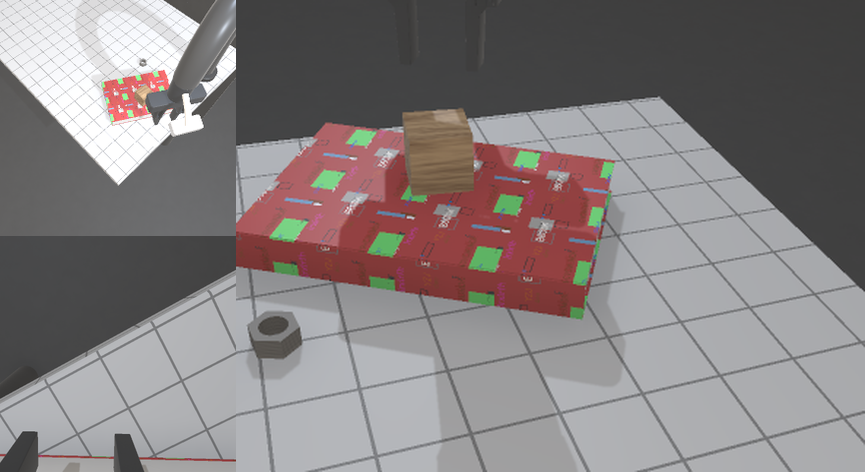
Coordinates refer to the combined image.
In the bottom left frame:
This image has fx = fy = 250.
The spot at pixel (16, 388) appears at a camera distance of 68.0 centimeters.
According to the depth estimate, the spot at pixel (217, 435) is 22.8 centimeters from the camera.
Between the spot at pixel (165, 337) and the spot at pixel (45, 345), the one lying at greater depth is the spot at pixel (45, 345).
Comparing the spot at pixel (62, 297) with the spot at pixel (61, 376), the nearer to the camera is the spot at pixel (61, 376).
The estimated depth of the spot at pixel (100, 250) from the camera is 85.2 centimeters.
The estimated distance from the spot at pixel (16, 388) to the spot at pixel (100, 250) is 52.3 centimeters.
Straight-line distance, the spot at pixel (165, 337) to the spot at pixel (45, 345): 74.3 centimeters.
